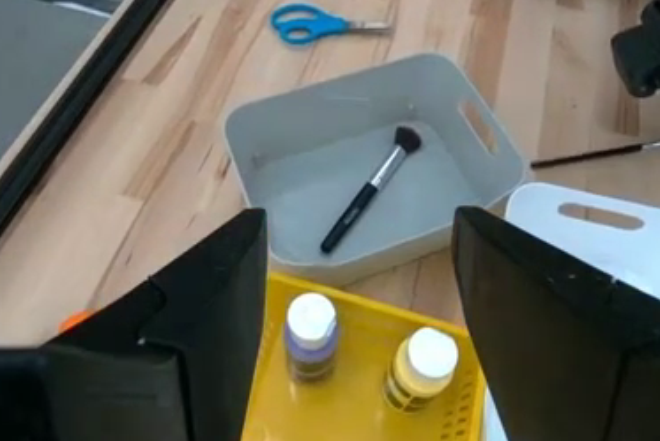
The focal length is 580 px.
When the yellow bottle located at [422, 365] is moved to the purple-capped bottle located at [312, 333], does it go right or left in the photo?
left

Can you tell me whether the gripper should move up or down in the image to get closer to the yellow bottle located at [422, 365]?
down

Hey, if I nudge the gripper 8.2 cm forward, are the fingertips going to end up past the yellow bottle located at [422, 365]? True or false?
false

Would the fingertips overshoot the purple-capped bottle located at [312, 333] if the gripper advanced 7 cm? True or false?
false

